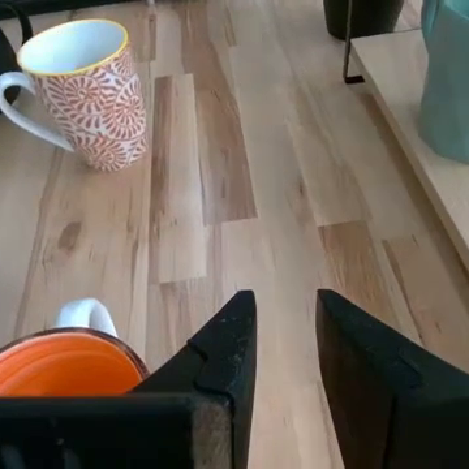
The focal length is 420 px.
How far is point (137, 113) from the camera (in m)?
0.363
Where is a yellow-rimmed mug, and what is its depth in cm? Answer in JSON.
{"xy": [80, 77], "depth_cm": 30.5}
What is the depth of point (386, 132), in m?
0.392
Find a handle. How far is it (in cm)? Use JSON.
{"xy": [13, 78], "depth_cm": 32.1}
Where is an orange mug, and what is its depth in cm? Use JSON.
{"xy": [72, 360], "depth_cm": 18.1}
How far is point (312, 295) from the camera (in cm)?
29.3
